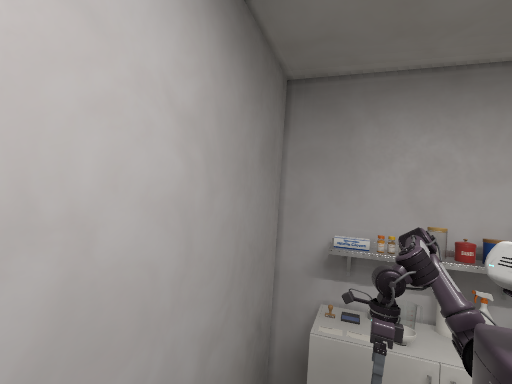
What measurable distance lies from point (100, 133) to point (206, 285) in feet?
2.409

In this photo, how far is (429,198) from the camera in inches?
69.92

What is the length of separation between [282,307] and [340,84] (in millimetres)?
1684

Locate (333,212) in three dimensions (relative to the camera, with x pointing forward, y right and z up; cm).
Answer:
(197.3, 55.0, -14.6)

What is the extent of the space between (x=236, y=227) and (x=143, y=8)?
95.2cm

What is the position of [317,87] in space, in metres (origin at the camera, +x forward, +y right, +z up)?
(2.062, 0.456, 0.776)

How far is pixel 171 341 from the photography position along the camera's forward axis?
36.71 inches

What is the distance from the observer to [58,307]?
1.857 ft

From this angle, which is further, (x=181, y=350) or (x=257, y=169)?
(x=257, y=169)

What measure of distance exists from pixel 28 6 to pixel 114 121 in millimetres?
246

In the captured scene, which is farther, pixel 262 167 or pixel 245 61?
pixel 262 167

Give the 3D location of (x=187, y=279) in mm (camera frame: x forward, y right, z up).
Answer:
(1002, -247, -316)

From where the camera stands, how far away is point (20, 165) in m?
0.489

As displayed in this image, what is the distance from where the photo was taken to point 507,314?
1609 millimetres

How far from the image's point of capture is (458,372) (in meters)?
1.254

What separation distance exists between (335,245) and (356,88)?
1.110 m

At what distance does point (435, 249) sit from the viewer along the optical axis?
33.94 inches

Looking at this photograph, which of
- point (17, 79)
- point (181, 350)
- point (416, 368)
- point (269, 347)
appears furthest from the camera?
point (269, 347)

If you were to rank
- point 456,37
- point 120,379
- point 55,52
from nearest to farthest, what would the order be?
point 55,52
point 120,379
point 456,37

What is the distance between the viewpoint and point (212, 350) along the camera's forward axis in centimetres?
121.7

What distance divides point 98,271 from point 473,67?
2255 millimetres

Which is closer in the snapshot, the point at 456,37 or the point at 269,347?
the point at 456,37

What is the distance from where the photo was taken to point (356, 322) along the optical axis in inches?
65.21
